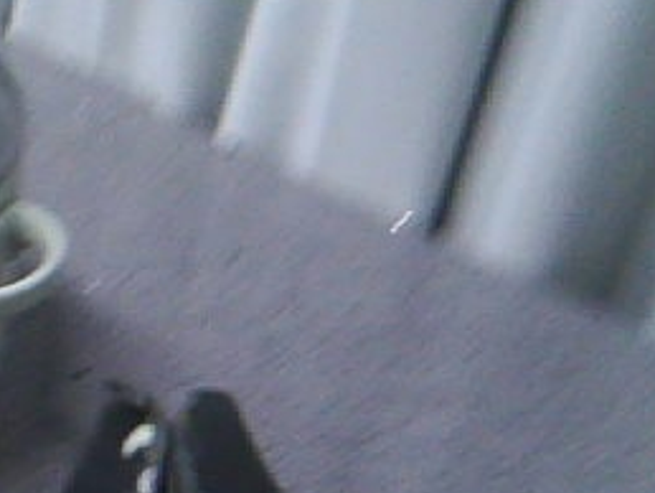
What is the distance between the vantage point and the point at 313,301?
2.180 ft

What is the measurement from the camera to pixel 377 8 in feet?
2.316

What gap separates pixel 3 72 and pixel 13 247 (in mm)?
96

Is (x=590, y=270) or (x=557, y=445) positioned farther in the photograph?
(x=590, y=270)

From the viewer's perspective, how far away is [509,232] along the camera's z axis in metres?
0.744

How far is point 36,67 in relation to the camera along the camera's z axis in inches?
31.79

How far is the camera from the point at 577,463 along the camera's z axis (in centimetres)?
60.9

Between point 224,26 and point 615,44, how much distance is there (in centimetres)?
24.4

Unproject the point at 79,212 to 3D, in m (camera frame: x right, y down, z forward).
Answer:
(-0.136, -0.018, 0.678)

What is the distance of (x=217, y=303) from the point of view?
64.3cm

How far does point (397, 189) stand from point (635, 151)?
13.5 cm

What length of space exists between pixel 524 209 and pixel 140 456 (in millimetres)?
649

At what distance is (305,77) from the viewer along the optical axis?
0.755m

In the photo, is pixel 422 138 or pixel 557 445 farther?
pixel 422 138

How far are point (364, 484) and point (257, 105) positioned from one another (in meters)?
0.298

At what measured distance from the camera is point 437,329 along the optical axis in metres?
0.674

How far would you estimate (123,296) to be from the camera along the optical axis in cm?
62.6

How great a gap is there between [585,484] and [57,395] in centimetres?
24.3

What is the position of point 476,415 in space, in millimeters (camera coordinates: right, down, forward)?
(70, 80, 619)

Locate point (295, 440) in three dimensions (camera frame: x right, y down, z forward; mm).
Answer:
(-15, 87, 571)
